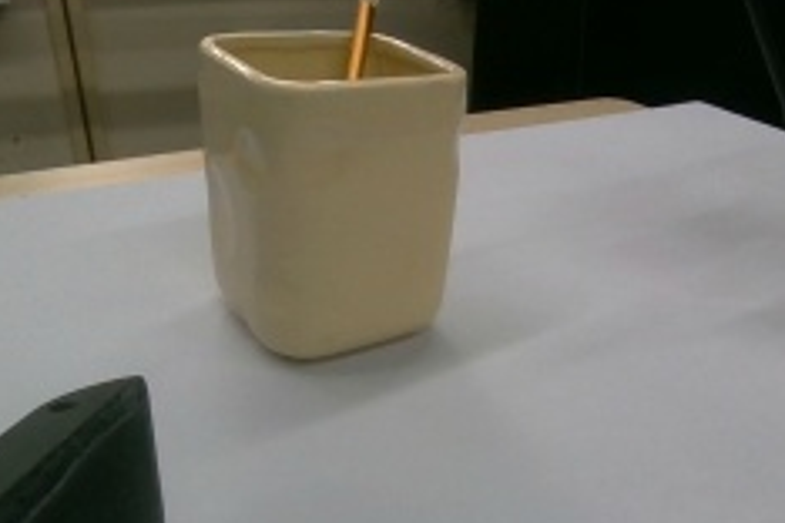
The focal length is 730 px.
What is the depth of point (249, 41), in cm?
28.5
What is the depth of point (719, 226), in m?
0.448
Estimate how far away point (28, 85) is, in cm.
129.6
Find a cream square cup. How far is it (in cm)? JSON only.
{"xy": [330, 149], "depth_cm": 24.1}
